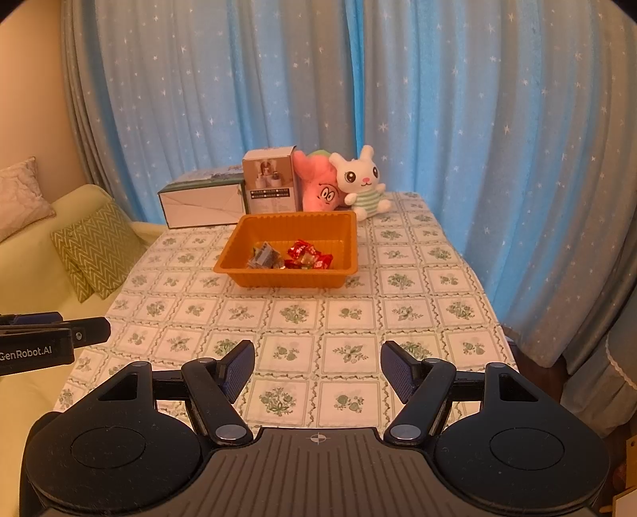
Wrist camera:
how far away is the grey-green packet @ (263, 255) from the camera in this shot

Close to 608 millimetres.

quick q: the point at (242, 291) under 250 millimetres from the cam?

no

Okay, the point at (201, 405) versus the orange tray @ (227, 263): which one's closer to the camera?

Should be the point at (201, 405).

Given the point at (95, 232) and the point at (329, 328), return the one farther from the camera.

Farther: the point at (95, 232)

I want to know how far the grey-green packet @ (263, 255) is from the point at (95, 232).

It's about 1085 millimetres.

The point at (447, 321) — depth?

It's 482 millimetres away.

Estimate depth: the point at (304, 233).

It's about 701 millimetres away.

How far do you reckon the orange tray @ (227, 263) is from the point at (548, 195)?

1061 millimetres or so.

